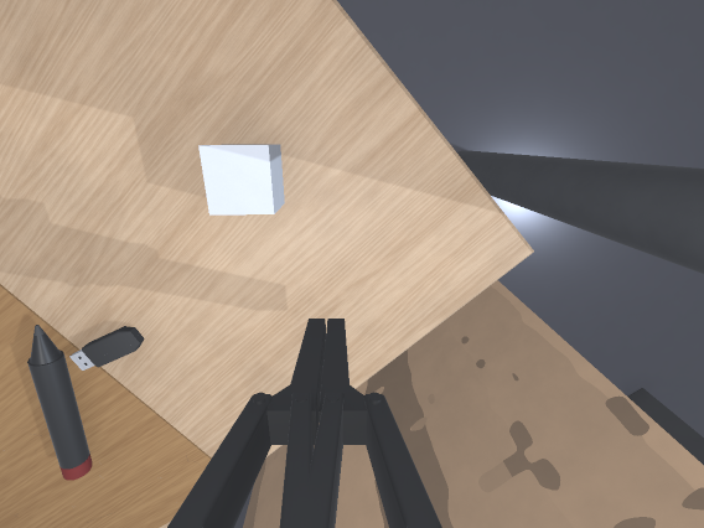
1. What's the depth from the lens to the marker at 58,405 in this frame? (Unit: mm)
205
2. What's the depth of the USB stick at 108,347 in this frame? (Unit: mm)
198
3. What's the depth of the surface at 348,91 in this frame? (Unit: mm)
165
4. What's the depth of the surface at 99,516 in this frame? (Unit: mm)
262
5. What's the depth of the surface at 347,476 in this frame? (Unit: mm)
650
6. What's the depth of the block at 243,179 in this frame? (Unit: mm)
148
